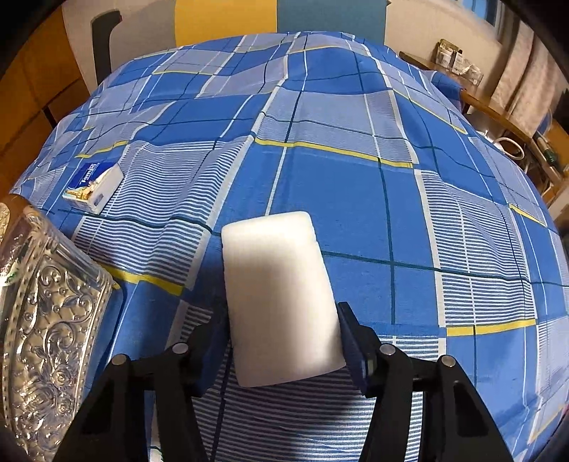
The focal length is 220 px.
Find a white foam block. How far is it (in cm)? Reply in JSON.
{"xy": [283, 315], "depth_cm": 10.4}
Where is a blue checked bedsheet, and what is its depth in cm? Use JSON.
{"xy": [441, 247], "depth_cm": 14.3}
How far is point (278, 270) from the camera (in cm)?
11.6
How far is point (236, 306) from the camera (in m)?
0.108
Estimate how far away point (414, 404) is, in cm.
9.0
